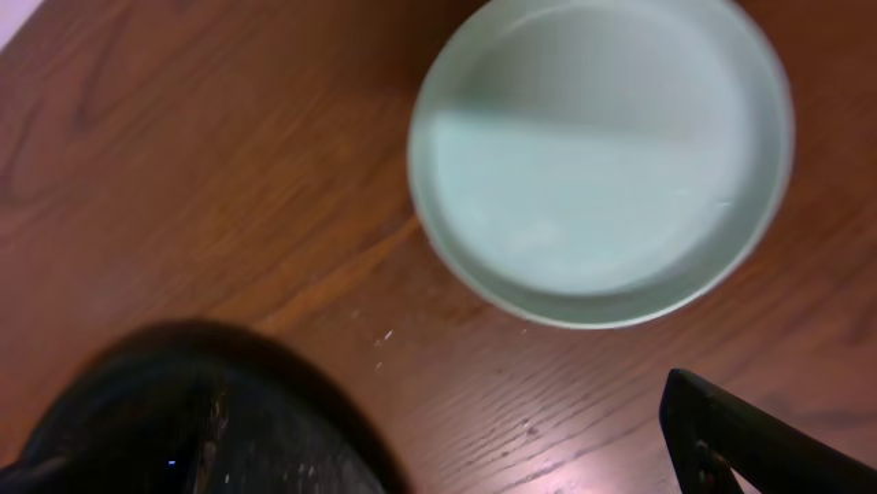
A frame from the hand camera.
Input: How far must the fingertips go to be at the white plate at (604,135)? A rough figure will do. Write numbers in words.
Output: Two hundred six millimetres
